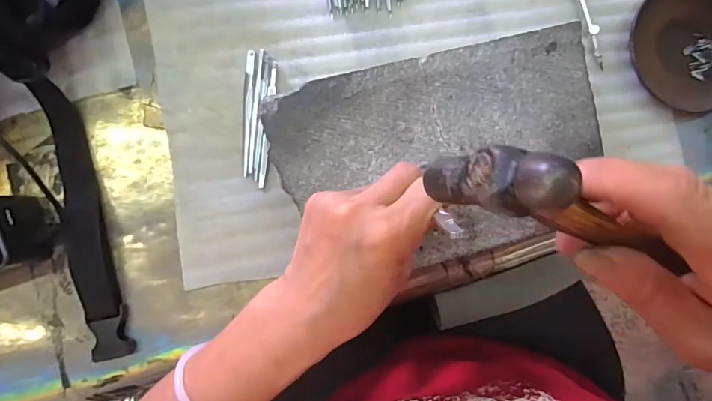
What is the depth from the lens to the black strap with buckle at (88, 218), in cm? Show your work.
Opposite edges: (49, 80), (114, 359)
Physical span across the view ≈ 22.3 cm
Apparent span = √((114 − 49)² + (359 − 80)²) = 286 px
Focal length ≈ 430 px
Depth = focal length × physical span ÷ apparent span = 430 × 22.3 ÷ 286 = 33.5 cm
